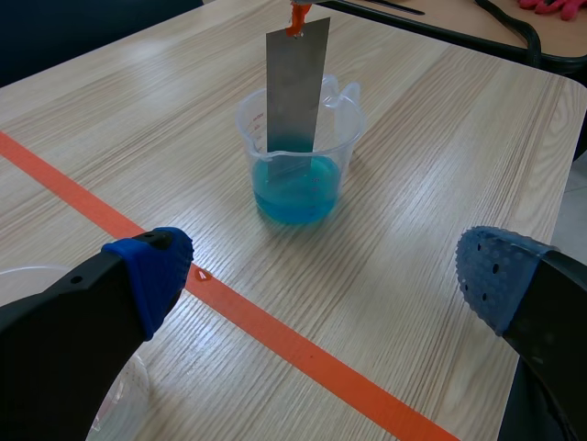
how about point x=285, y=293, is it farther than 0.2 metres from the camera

Yes.

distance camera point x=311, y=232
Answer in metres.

About 0.303 metres from the camera.

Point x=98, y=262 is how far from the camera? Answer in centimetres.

8.4 centimetres, roughly.

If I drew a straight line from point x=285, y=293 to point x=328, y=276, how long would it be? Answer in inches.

My estimate is 1.4 inches.

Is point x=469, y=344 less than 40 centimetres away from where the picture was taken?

Yes.

